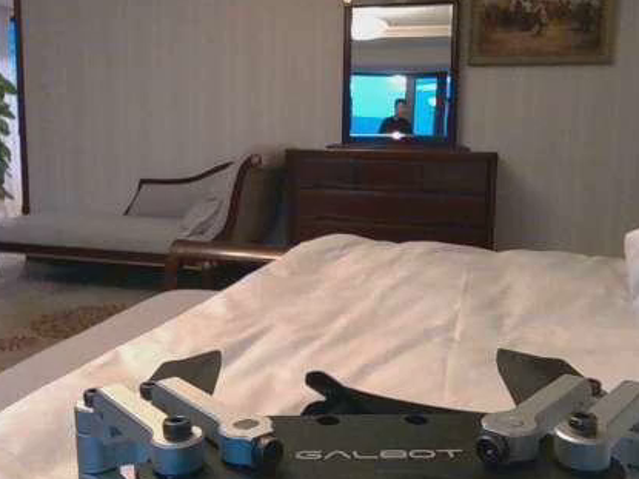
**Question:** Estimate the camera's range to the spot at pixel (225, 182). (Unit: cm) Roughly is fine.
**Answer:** The camera is 338 centimeters from the spot at pixel (225, 182).

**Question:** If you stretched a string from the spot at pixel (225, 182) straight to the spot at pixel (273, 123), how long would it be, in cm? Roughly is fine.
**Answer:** Estimated: 70 centimeters.

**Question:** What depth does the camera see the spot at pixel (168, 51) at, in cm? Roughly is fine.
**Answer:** 398 centimeters, roughly.

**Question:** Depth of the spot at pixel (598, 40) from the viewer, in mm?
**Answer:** Approximately 3357 millimeters.

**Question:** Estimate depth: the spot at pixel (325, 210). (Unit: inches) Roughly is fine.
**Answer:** It's 134 inches away.

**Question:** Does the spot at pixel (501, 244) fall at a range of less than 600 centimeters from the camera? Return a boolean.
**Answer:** True

